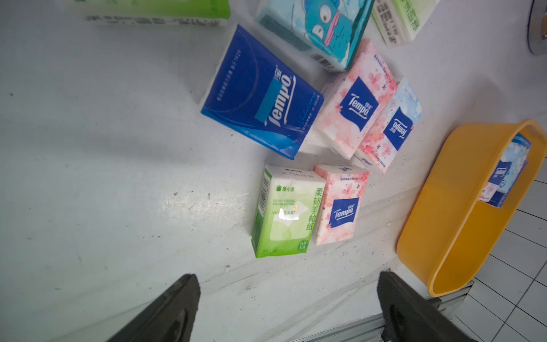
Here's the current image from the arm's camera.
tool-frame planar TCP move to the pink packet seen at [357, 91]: Right: 5.9 cm, then up: 7.2 cm
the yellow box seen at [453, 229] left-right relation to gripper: Right
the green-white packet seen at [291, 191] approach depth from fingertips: 6.8 cm
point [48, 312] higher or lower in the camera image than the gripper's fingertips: Lower
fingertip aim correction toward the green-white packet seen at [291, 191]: Right: 0.9 cm, then up: 0.4 cm
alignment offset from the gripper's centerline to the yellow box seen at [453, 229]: Right: 20.2 cm, then down: 7.1 cm
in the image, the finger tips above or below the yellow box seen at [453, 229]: Below
